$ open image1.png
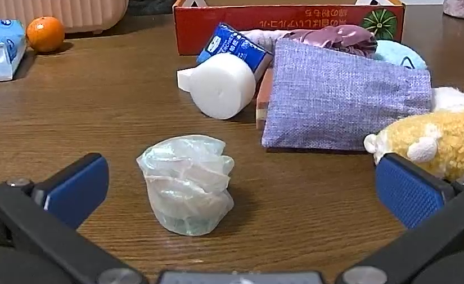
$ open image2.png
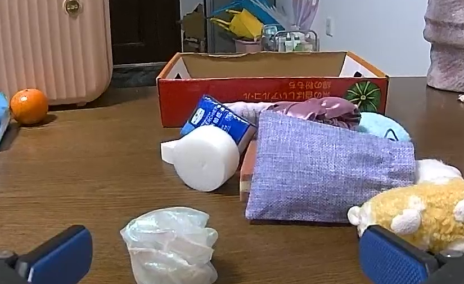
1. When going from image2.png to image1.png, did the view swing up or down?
Down.
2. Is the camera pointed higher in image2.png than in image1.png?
Yes.
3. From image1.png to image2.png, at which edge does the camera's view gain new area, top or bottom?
Top.
